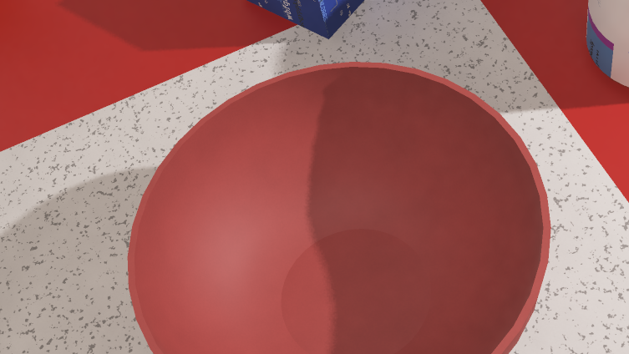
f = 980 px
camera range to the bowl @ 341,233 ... 473 millimetres
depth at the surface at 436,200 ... 461 millimetres
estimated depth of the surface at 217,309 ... 447 millimetres
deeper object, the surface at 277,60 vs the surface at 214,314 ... the surface at 277,60
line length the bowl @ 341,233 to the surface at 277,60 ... 123 millimetres
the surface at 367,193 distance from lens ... 476 millimetres
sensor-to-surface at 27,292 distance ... 493 millimetres
